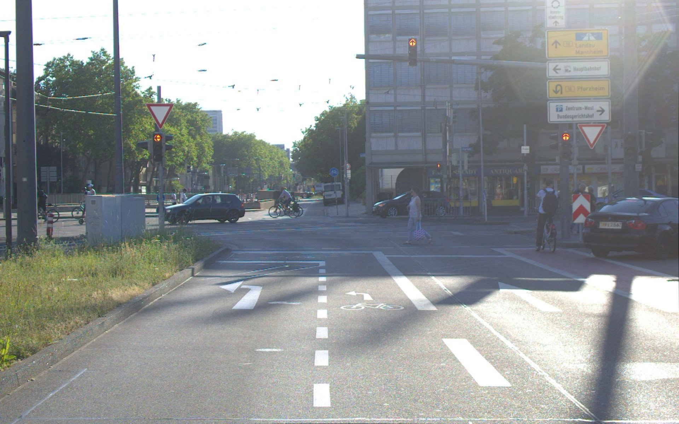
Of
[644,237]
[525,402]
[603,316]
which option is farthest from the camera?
[644,237]

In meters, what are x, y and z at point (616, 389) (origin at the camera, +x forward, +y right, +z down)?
(9.46, 2.18, 1.41)

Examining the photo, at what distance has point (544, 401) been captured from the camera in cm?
883

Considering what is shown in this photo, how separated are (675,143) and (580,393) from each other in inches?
2709

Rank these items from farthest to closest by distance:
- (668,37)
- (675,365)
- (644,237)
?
(668,37) > (644,237) > (675,365)

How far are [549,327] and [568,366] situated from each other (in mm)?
2962

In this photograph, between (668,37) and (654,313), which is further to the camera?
(668,37)

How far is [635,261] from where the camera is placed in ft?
85.9

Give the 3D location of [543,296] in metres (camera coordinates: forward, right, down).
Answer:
(17.47, 2.98, 1.27)

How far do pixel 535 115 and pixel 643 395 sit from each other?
211ft

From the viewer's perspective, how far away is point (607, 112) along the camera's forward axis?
35.9 metres

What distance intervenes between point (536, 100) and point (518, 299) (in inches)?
2426

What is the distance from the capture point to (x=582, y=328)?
1356 centimetres

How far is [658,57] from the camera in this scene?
7193 cm

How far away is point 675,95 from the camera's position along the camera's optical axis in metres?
76.8

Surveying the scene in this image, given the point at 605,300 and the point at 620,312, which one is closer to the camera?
the point at 620,312

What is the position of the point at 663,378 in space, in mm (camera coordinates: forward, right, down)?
(10067, 2714, 1410)

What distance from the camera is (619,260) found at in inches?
1031

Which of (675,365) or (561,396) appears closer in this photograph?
(561,396)

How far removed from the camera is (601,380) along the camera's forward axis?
32.7 ft

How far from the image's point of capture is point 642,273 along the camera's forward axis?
2279 cm

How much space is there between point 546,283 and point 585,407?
11.3m

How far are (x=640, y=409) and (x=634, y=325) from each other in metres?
5.62
